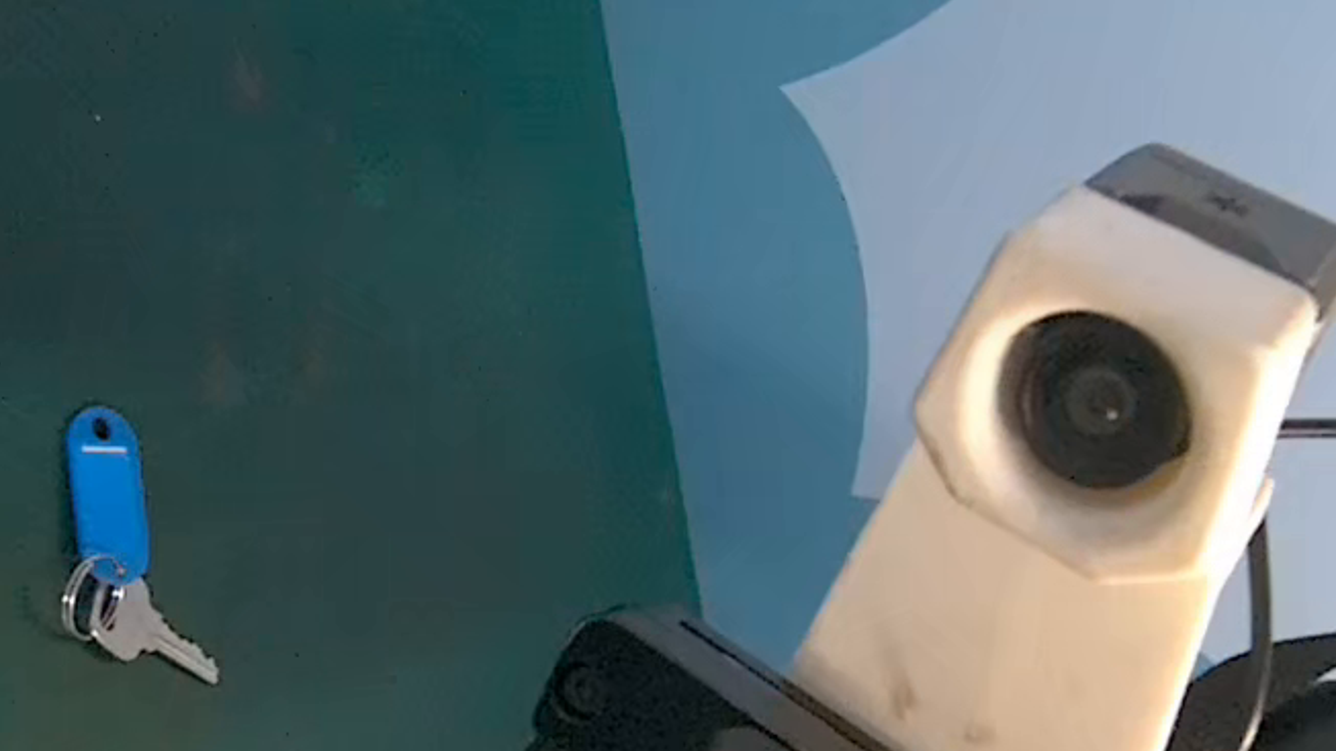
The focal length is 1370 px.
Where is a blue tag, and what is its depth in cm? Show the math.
Pixel: (99, 438)
Edge pixels: (95, 406), (118, 574)
Span in pixels = √((118 - 95)² + (574 - 406)²) = 170 px
Real span ≈ 4.6 cm
Distance = focal length · real span / span in pixels = 1370 · 4.6 / 170 = 37.1 cm
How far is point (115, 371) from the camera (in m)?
0.40
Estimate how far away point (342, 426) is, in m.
0.49
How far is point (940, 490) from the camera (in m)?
0.16
